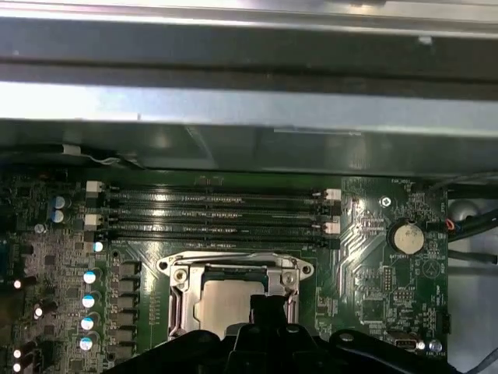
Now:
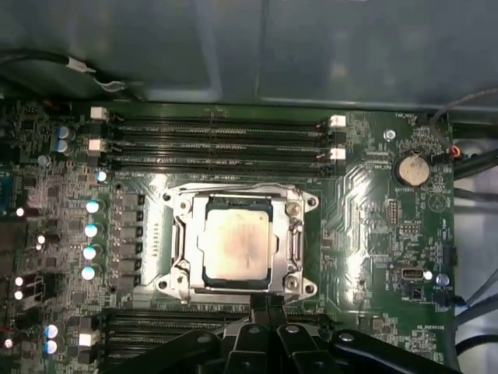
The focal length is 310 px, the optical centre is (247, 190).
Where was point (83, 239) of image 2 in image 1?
[81, 307]
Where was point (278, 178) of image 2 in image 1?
[273, 245]
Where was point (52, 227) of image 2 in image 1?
[50, 296]
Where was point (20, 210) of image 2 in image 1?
[18, 283]
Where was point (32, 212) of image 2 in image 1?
[29, 281]
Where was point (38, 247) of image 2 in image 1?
[36, 317]
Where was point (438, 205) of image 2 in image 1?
[432, 271]
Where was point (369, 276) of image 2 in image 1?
hidden
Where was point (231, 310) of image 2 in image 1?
out of view
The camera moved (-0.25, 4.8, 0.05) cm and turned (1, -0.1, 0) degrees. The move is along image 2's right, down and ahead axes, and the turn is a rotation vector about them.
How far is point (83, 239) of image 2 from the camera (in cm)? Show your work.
Same point in image 1: (81, 307)
Lens distortion: small
Corrected for the turn = (81, 307) rotated by (-1, 0.1, 0) degrees = (81, 313)
Parallax in y = 313 − 239 = 74 px
Pixels from centre = 313 − 190 = 123 px
Depth = (focal length × move down − pixels from centre × move ahead) / parallax = (310 × 4.8 − 123 × 0.05) / 74 = (1488 − 6.15) / 74 = 1481.85 / 74 = 20.0 cm
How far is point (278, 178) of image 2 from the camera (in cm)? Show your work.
Same point in image 1: (273, 245)
Lens distortion: small
Corrected for the turn = (273, 245) rotated by (-1, 0.1, 0) degrees = (274, 251)
Parallax in y = 251 − 178 = 73 px
Pixels from centre = 251 − 190 = 61 px
Depth = (focal length × move down − pixels from centre × move ahead) / parallax = (310 × 4.8 − 61 × 0.05) / 73 = (1488 − 3.05) / 73 = 1484.95 / 73 = 20.3 cm
